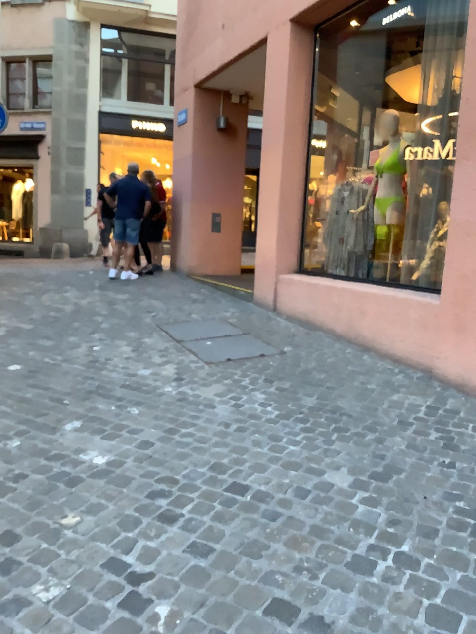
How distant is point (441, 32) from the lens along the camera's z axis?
425cm

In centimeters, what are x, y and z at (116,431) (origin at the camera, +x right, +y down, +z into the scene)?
(-64, 65, 285)

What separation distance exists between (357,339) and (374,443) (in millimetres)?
1978

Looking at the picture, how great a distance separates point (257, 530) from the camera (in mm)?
1973

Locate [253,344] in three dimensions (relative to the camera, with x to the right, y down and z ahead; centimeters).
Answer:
(14, 30, 460)

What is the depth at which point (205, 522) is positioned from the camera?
202 cm

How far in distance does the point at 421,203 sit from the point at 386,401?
2153mm

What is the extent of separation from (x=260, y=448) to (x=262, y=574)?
3.05 ft

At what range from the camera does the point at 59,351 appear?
4.36 meters

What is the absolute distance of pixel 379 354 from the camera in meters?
4.32

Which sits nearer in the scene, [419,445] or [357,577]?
[357,577]

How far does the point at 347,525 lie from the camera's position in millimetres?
2006

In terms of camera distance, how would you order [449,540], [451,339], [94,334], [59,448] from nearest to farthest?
[449,540] → [59,448] → [451,339] → [94,334]

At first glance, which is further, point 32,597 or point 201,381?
point 201,381

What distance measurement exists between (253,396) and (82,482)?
1344 millimetres

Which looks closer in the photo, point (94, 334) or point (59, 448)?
point (59, 448)

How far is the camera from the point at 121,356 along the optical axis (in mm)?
4238

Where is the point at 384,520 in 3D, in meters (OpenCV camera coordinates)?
(0.56, 0.80, 2.04)

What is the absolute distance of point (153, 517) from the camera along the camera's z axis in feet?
6.76

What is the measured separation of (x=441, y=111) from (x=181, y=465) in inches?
139

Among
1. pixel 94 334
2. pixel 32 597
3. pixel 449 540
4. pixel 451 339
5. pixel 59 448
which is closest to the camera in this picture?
pixel 32 597

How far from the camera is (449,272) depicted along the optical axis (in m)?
3.60

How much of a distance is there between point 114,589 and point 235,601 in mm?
393
